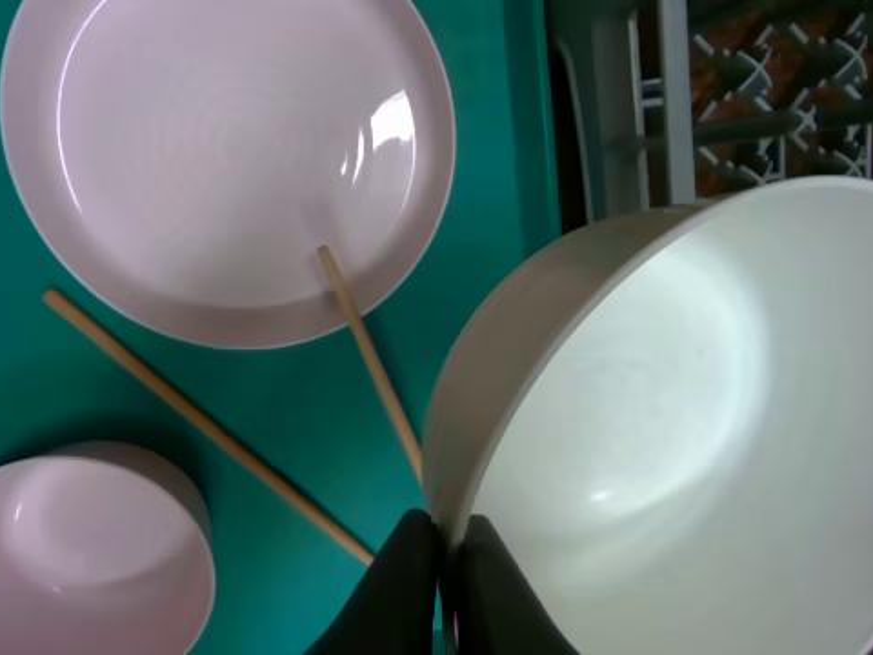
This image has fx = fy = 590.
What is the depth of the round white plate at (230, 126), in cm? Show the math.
Actual size ~ 18.3 cm
Opposite edges: (13, 173), (451, 173)
Size in pixels = 451 - 13 = 438 px
Distance = focal length * actual size / size in pixels = 590 * 18.3 / 438 = 24.7 cm
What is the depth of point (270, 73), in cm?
26.4
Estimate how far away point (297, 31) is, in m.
0.262
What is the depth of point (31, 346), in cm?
27.3
